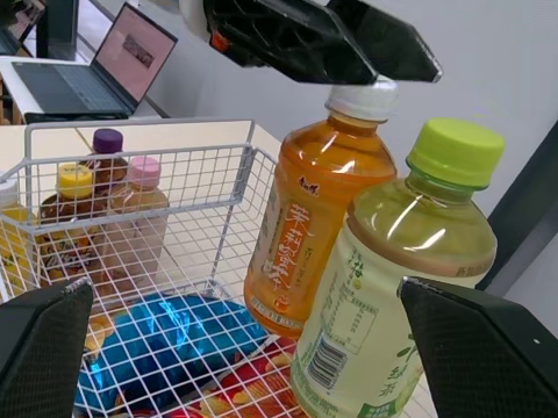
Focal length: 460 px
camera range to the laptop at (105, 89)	121.7 cm
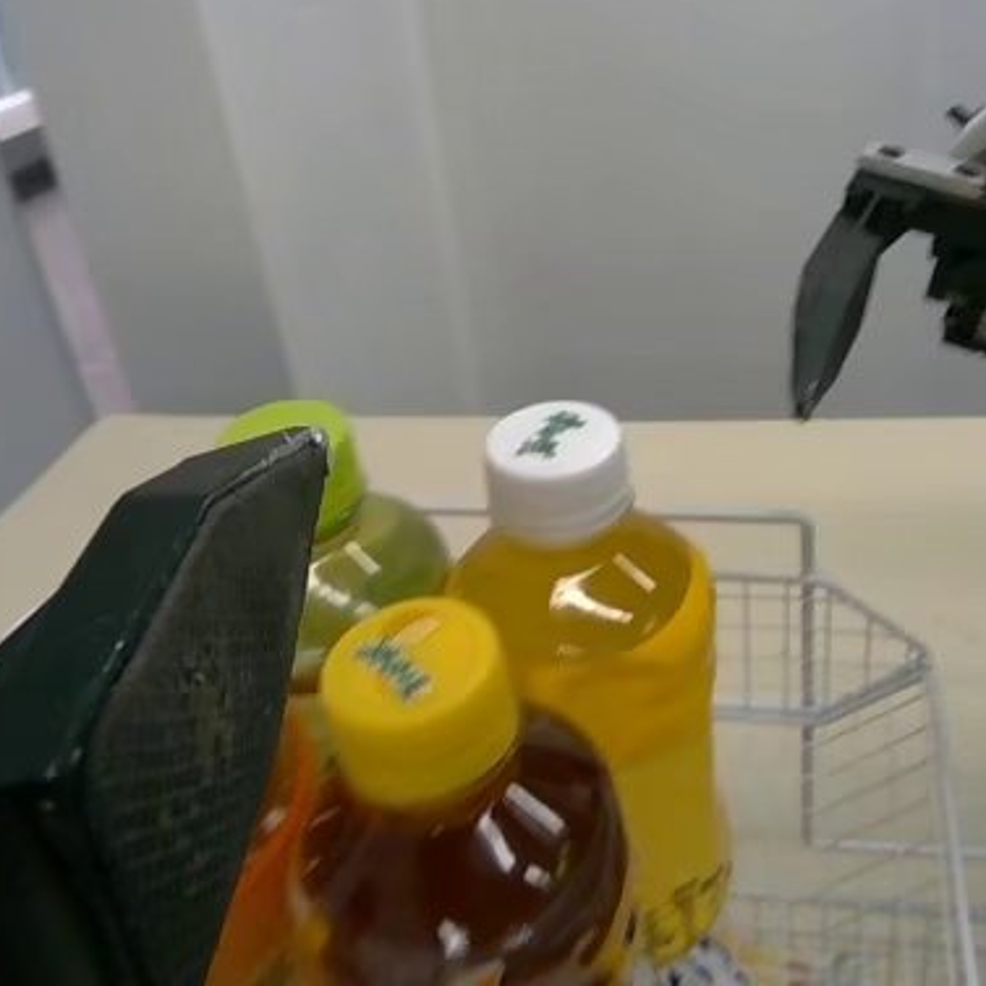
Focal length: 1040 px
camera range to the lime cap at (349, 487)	23.4 cm
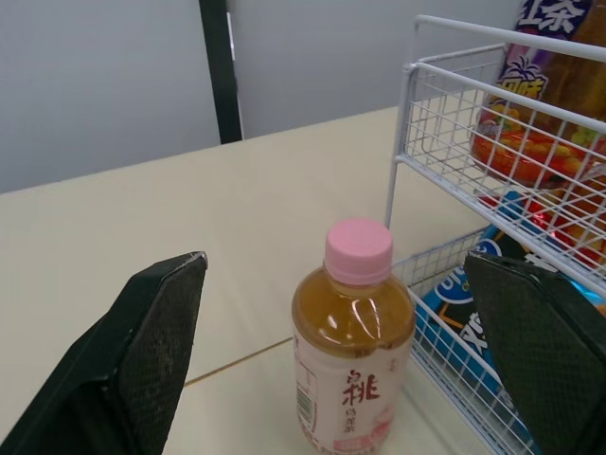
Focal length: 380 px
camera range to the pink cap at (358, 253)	15.6 cm
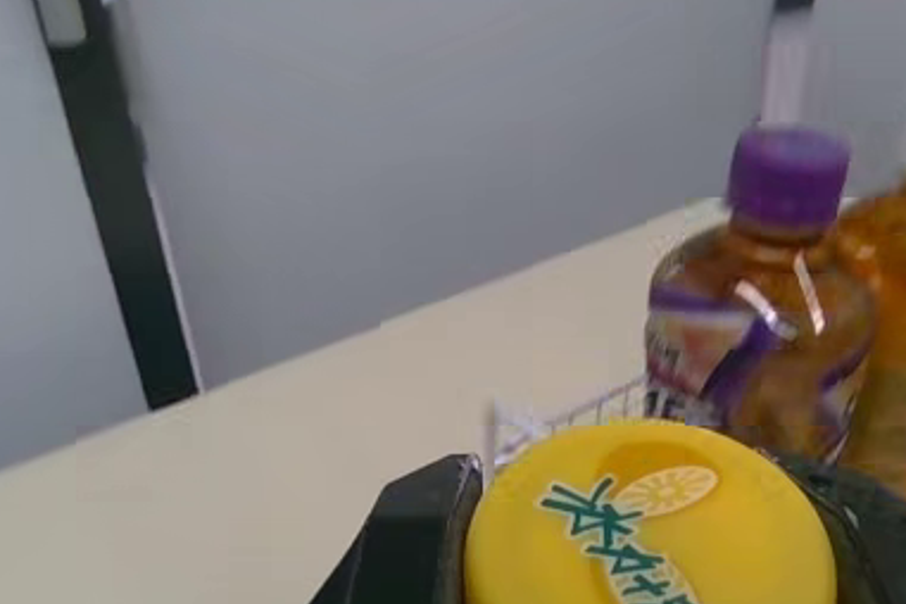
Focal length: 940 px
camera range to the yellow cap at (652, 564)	7.7 cm
